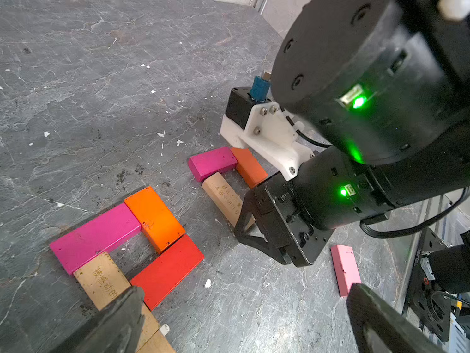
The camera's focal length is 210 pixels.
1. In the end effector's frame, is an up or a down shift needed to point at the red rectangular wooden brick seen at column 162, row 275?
down
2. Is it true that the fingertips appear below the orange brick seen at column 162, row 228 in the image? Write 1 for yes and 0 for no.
1
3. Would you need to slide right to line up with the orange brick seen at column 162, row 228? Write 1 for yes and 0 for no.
0
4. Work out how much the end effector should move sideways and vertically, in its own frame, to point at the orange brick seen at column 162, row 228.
8.0 cm to the left and 4.0 cm down
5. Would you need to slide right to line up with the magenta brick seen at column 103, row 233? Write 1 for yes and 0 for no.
0
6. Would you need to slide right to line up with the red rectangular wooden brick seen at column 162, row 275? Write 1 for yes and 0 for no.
0
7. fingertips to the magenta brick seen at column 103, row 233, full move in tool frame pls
12.1 cm to the left, 2.9 cm down and 7.9 cm forward
